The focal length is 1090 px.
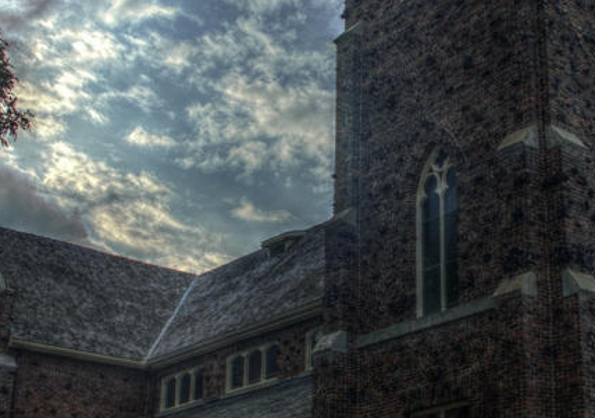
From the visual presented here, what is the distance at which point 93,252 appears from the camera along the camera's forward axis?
41.5 meters

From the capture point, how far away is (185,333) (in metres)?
36.0

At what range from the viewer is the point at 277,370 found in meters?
29.4

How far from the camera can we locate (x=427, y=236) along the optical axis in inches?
834

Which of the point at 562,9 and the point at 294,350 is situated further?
the point at 294,350

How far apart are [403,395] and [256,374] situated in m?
10.9

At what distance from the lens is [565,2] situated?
67.1ft

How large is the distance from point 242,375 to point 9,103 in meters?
15.4

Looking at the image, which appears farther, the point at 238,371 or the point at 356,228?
the point at 238,371

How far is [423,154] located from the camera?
70.9 feet

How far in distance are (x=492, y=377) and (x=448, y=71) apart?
6.48 meters

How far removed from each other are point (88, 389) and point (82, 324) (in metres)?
2.21

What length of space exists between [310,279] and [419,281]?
358 inches

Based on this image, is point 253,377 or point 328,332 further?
point 253,377

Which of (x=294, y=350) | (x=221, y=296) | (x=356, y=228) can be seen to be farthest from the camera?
(x=221, y=296)

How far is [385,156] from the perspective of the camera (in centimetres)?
2260

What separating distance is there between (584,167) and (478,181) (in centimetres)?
199

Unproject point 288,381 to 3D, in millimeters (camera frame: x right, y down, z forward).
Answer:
(-207, 4445, 28319)

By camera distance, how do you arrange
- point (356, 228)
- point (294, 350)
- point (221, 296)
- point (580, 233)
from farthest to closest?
point (221, 296)
point (294, 350)
point (356, 228)
point (580, 233)

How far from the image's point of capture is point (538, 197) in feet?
61.6

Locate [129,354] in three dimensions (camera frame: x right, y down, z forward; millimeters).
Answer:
(-5403, 4786, 36713)

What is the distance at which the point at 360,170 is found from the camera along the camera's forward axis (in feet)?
75.9

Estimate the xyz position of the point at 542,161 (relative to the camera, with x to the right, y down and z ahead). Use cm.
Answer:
(436, -85, 1903)
